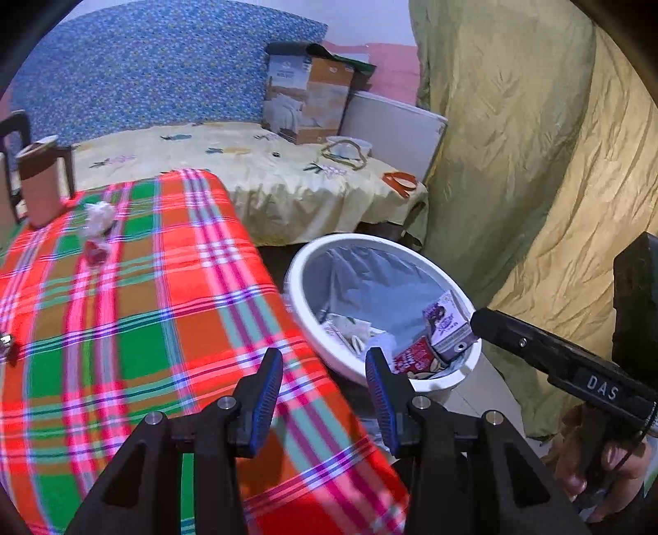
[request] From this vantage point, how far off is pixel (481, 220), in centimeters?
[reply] 83.6 centimetres
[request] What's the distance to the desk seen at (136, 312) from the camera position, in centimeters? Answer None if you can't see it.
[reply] 17.4 centimetres
